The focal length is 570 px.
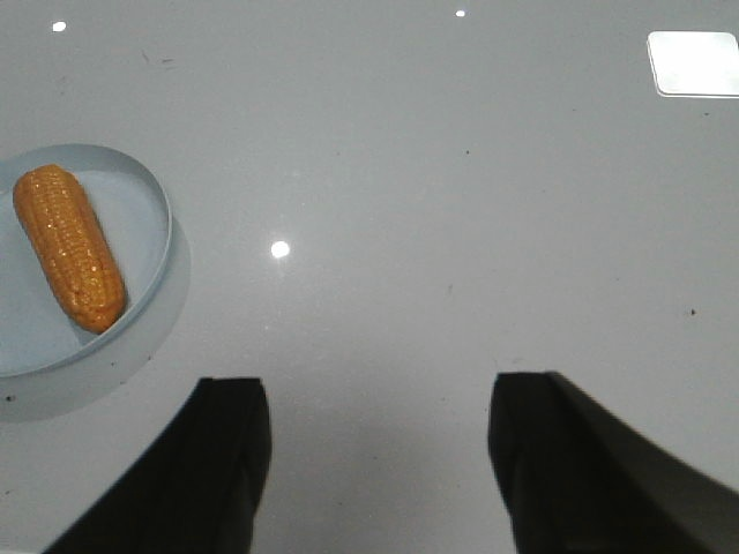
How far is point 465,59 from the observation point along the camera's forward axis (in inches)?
19.06

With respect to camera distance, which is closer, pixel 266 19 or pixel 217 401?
pixel 217 401

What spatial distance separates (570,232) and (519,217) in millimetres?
36

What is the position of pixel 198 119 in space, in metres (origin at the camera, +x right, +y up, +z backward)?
(-0.137, 0.118, -0.466)

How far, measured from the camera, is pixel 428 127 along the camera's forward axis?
44.9 centimetres

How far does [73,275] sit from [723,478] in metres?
0.40

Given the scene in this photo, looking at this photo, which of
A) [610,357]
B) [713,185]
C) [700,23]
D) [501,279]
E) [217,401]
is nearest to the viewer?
[217,401]

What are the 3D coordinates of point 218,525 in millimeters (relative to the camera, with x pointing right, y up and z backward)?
(-19, -34, -75)

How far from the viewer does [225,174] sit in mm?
437

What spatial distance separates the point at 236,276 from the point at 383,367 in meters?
0.12

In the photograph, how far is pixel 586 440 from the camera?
0.09 m

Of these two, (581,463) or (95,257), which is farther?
(95,257)

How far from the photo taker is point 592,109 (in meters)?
0.45

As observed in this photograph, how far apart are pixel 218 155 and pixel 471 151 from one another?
0.644 ft

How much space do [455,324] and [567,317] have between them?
0.07m

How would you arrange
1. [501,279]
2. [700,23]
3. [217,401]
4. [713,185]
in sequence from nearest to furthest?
1. [217,401]
2. [501,279]
3. [713,185]
4. [700,23]

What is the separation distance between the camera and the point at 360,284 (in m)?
0.38

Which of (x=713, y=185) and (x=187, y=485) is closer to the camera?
(x=187, y=485)

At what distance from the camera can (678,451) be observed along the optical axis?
1.050 ft

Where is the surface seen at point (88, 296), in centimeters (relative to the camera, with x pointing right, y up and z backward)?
(-17.3, -2.0, -35.7)

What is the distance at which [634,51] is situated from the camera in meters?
0.48

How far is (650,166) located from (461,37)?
0.638ft

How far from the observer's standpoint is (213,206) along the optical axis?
1.386 ft
